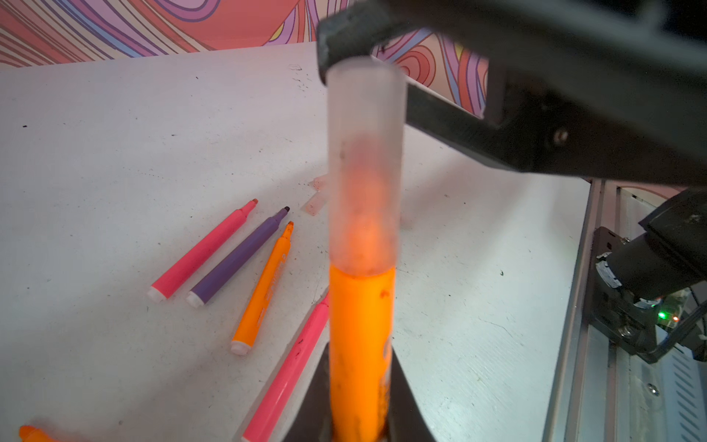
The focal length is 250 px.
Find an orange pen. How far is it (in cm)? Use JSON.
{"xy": [244, 338], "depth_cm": 18.4}
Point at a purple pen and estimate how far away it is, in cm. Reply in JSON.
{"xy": [224, 270], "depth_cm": 21.4}
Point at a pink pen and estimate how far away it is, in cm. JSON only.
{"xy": [268, 411], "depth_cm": 16.3}
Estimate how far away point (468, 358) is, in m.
0.23
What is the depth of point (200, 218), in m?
0.25
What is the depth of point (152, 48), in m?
0.45
